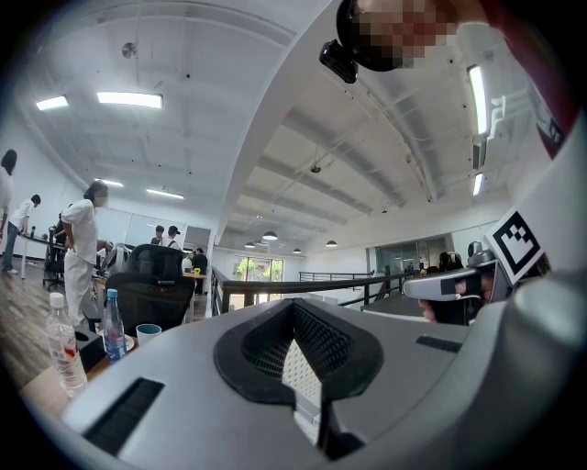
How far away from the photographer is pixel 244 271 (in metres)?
5.998

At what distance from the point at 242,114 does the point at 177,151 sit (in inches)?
84.85

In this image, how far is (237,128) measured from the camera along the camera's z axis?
2284 millimetres

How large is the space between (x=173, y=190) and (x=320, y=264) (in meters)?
7.331

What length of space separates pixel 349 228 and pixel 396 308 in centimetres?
570.4

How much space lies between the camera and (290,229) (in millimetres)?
7036

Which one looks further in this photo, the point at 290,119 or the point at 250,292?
the point at 290,119

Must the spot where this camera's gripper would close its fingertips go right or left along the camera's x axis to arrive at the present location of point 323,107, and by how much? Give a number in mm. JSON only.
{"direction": "right", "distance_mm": 506}

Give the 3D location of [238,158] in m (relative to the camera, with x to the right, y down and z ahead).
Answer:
(-0.545, -0.757, 1.257)

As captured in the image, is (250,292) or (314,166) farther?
(314,166)

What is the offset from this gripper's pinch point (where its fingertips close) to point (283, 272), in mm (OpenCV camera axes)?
(-444, 1866, 6511)

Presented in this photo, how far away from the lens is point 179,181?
3.777m

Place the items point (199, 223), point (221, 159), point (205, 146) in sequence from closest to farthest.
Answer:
point (205, 146) < point (221, 159) < point (199, 223)

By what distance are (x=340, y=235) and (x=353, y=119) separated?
5322 mm

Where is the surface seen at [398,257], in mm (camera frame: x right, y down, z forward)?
(4306, 1002, 4820)

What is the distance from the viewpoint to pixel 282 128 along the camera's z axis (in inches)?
93.06

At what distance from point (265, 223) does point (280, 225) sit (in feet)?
2.471

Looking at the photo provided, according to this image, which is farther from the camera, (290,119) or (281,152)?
(281,152)

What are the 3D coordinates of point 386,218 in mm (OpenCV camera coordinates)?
(3864, -579, 5076)

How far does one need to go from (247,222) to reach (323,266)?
4.324m

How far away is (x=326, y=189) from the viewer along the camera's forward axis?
4350 mm

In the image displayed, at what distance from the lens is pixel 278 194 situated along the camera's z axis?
15.448ft

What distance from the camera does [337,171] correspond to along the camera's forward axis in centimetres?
352.0

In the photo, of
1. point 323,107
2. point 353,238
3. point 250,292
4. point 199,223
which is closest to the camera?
point 250,292

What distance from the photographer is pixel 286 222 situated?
6384 mm

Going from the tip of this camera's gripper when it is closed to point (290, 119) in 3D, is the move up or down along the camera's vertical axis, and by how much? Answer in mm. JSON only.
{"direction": "up", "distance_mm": 2089}

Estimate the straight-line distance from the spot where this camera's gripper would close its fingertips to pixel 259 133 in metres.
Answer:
1.272
